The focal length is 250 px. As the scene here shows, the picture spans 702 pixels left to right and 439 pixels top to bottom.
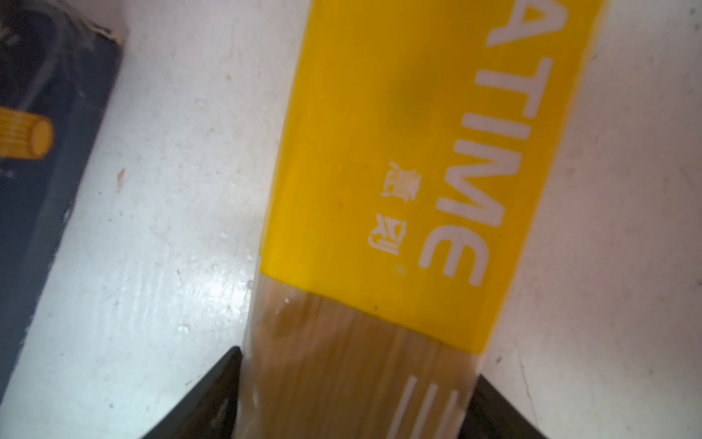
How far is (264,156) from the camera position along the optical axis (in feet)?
0.299

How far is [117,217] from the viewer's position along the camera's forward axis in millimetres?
95

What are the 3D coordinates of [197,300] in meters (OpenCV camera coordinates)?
(-0.055, 0.030, 0.097)

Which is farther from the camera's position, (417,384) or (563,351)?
(563,351)

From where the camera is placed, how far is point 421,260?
0.069m

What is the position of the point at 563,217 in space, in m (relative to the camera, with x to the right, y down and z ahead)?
(0.084, 0.000, 0.090)

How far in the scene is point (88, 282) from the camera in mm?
98

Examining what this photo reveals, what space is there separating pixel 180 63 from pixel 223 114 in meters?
0.023

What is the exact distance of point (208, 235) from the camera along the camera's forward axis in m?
0.095

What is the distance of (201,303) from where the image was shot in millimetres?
97

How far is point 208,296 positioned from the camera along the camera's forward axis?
0.318 feet

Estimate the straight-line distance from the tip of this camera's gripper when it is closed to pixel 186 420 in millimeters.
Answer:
49

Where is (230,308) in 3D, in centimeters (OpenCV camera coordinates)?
(-4.2, 3.3, 9.7)

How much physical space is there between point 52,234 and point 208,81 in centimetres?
7.9

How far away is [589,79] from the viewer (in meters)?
0.085

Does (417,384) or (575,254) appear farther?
(575,254)

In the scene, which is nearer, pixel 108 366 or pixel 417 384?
pixel 417 384

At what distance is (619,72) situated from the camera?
0.085 m

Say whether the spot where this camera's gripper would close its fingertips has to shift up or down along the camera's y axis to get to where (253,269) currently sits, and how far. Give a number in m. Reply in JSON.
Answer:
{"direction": "up", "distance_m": 0.032}

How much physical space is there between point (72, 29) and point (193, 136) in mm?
40

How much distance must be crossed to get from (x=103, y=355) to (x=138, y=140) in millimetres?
83

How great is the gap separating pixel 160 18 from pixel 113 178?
2.26 inches

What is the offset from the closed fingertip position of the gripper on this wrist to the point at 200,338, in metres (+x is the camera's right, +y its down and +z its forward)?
(-0.054, -0.005, 0.004)

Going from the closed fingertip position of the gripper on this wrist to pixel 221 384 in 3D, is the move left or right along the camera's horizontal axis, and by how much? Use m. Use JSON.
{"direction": "left", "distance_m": 0.034}

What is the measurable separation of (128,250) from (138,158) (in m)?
0.034
